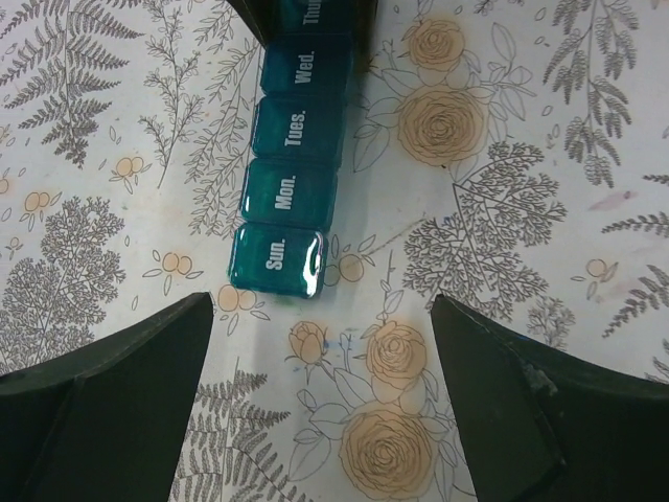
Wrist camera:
Question: The point at (x=498, y=309): more than 30 cm from the lens or not? Write 1 for yes and 0 for no.
Answer: 0

Question: Can you tell if the point at (x=502, y=85) is more than 15 cm away from the camera? Write 1 for yes and 0 for no.
Answer: 1

Question: camera to the point at (x=158, y=147) distance pls
Measure in centimetres.
Answer: 21.7

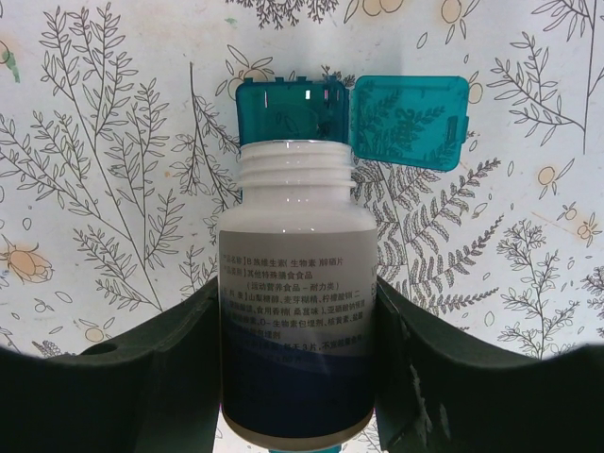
Question: The point at (x=176, y=343): more than 3.2 cm from the lens or not? Write 1 for yes and 0 for no.
Answer: 1

Question: Can you tell if the point at (x=518, y=230) is more than 11 cm away from the camera? Write 1 for yes and 0 for no.
Answer: 1

Question: camera to the point at (x=56, y=76) distance pls
Measure in centimetres.
Answer: 13.8

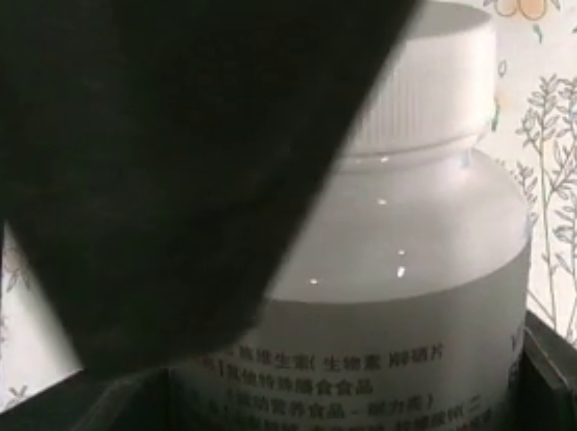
Question: The point at (x=398, y=409): more than 5 cm from the lens or not? Write 1 for yes and 0 for no.
Answer: 1

Question: Can you tell if the point at (x=365, y=427) is more than 6 cm away from the camera? Write 1 for yes and 0 for no.
Answer: 1

Question: camera to the point at (x=321, y=338) distance pls
Measure in centimetres.
Answer: 9.1

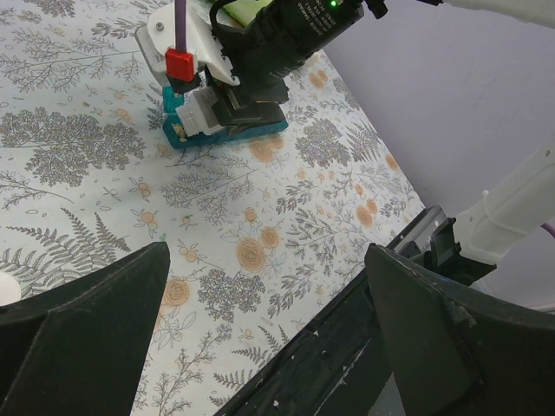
Question: The point at (x=308, y=309): more than 24 cm from the lens or not? Write 1 for yes and 0 for no.
Answer: 1

Question: Can you tell if the point at (x=355, y=38) is more than 180 cm away from the camera? Write 1 for yes and 0 for no.
Answer: 0

Question: camera to the point at (x=486, y=198) distance pls
Measure in centimetres.
Answer: 42.1

